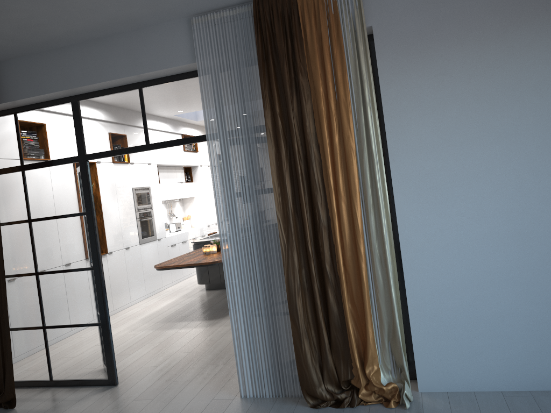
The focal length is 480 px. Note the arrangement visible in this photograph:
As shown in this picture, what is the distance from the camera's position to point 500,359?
3343mm

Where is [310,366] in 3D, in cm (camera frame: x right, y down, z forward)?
(25, 125, 346)

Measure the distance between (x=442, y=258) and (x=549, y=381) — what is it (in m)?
1.08

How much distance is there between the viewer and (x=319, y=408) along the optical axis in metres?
3.44

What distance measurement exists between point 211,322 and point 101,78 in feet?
11.3

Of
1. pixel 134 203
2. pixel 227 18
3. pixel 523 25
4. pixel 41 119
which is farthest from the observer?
pixel 134 203

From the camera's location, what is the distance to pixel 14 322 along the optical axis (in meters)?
4.68

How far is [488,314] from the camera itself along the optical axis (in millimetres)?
3351

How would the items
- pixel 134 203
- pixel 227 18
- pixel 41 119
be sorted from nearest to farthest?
1. pixel 227 18
2. pixel 41 119
3. pixel 134 203

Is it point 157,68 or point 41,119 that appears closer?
point 157,68

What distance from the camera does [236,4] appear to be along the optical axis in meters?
3.70

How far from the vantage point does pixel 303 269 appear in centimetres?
354

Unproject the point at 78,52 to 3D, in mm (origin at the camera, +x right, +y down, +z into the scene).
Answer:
(-1698, -1220, 4107)

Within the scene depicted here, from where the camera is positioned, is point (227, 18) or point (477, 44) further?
point (227, 18)

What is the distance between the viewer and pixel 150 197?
890 cm

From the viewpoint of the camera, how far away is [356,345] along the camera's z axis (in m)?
3.49

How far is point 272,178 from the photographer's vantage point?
11.5ft

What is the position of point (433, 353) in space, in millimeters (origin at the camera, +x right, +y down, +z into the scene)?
(1148, 1153, 3456)

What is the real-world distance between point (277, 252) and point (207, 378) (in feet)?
4.87

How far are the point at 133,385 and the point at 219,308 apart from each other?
2.57 m

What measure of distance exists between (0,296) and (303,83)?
10.8ft

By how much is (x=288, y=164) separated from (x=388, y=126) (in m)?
0.78

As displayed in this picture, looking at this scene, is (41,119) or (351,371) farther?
(41,119)
